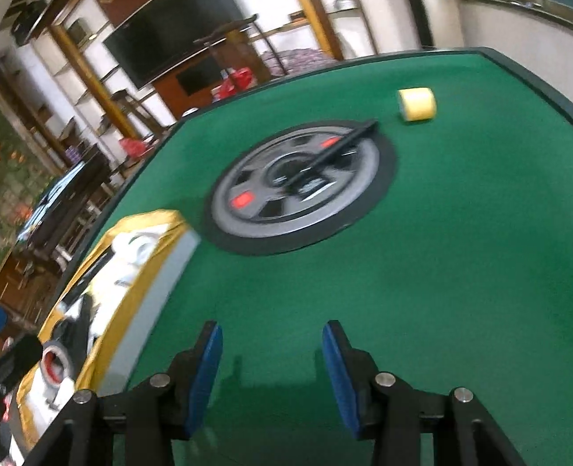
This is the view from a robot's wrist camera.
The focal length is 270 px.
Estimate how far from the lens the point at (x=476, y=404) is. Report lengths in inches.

2.2 in

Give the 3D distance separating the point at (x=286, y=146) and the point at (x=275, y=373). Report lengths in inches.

10.9 in

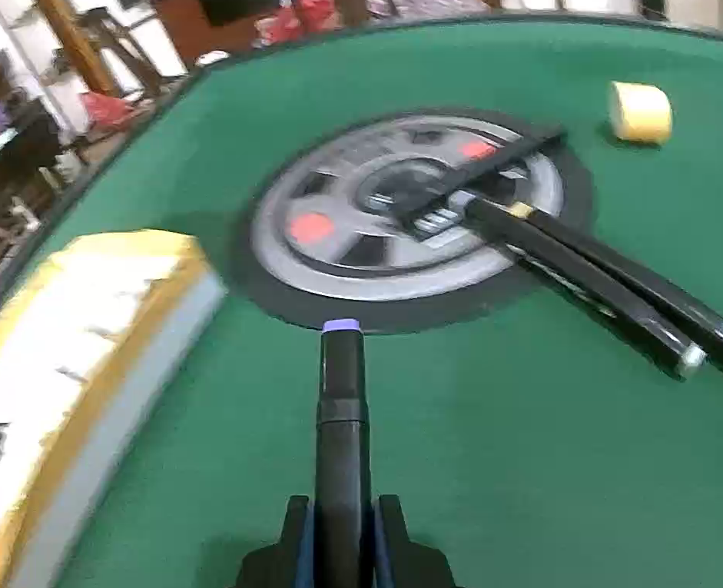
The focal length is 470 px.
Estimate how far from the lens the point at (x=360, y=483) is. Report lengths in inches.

4.4 in

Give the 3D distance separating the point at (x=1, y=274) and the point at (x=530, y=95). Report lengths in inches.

22.3 in

